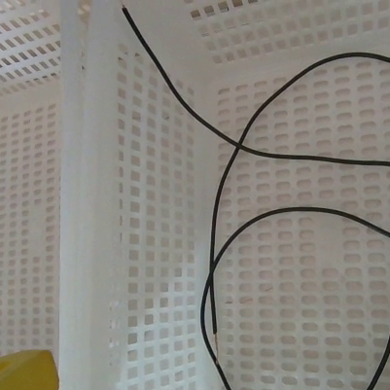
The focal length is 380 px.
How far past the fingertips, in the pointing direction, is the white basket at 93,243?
That'd be 0.127 metres.
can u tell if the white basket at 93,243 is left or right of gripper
Left, judging by the image.
